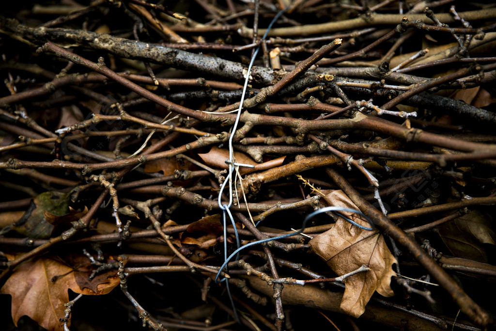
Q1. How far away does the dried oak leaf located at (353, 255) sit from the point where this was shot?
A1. 26.6 centimetres

